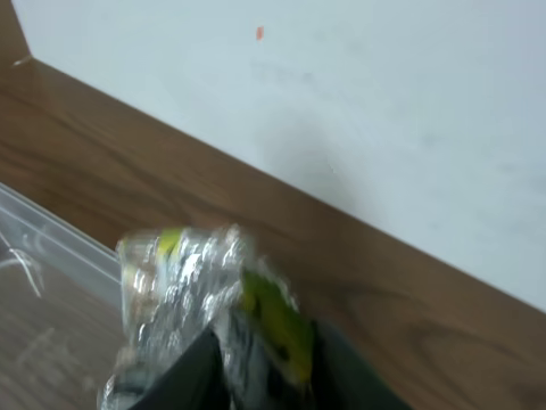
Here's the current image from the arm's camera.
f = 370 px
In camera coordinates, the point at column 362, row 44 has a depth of twelve inches.
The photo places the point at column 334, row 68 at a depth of thirteen inches.
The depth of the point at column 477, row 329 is fifteen inches.
